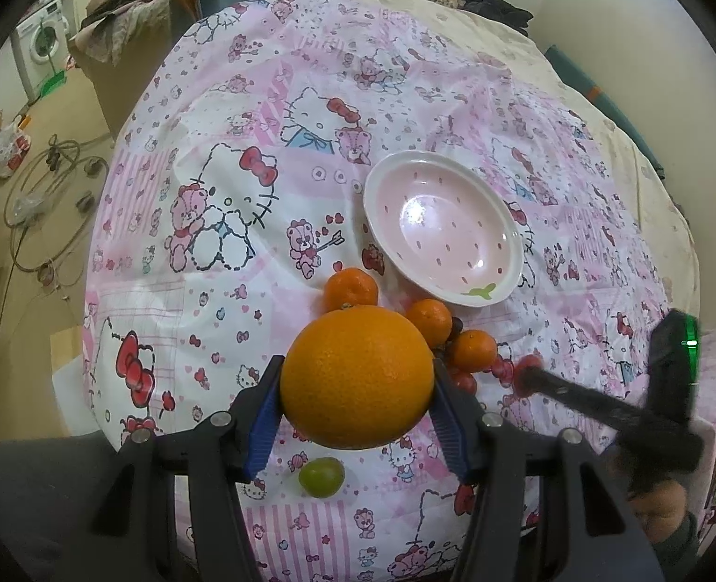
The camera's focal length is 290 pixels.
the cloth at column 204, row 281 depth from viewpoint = 19 centimeters
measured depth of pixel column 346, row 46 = 35 centimeters
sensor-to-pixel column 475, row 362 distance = 23 centimeters
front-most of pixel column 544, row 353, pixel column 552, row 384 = pixel column 552, row 384
